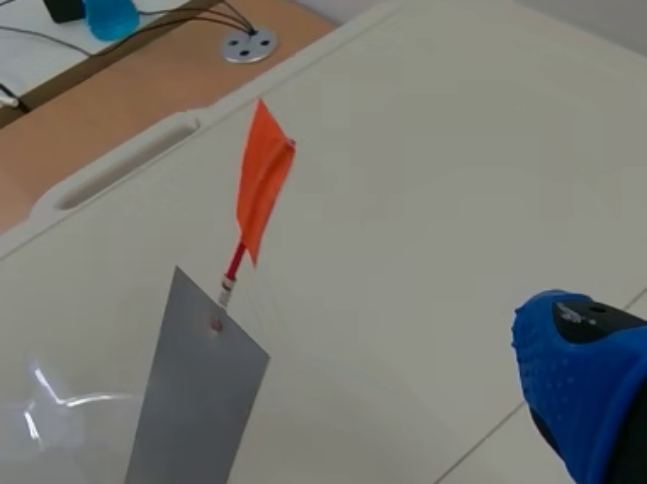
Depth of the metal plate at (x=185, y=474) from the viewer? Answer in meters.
0.179

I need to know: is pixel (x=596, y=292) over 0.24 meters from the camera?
yes

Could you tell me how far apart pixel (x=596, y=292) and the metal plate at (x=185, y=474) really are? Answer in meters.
0.209

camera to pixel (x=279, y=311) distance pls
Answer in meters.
0.321

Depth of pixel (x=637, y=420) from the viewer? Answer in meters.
0.087

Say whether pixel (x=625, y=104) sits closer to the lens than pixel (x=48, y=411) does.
no

